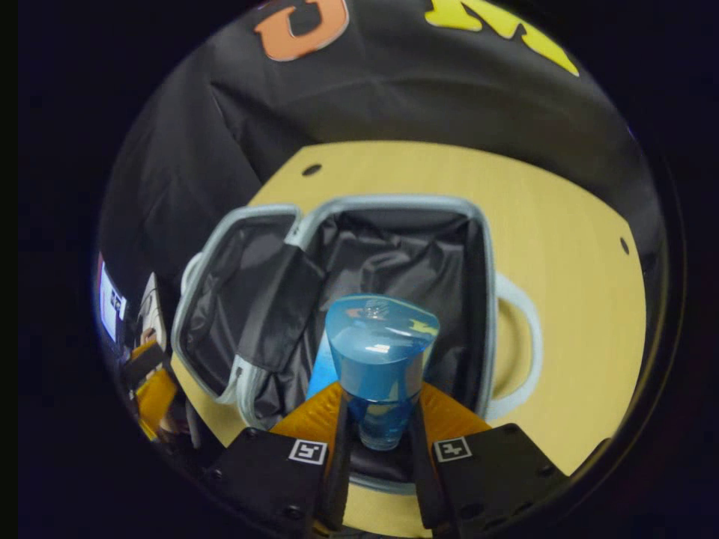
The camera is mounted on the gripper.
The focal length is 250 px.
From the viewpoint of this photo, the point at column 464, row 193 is 0.409 metres away.
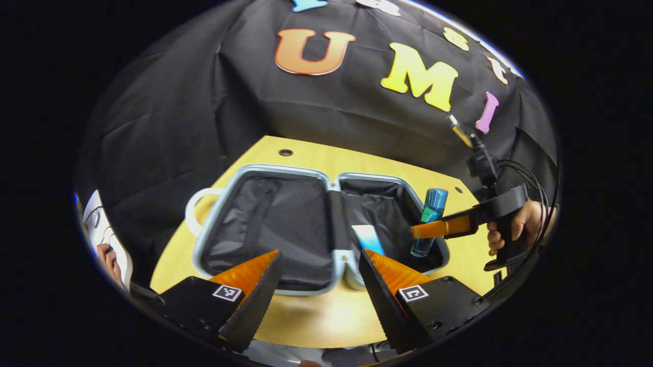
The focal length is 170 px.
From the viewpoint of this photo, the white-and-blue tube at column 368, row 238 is 0.298 metres away.
